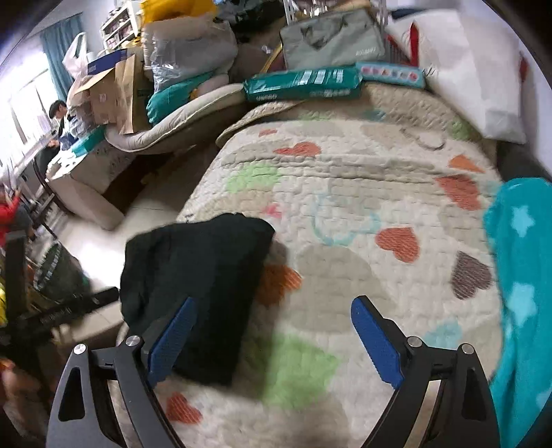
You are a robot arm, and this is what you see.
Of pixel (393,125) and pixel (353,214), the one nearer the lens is pixel (353,214).
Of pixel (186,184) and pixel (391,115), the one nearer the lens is pixel (391,115).
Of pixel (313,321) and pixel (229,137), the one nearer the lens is pixel (313,321).
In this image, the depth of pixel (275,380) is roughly 17.5 cm.
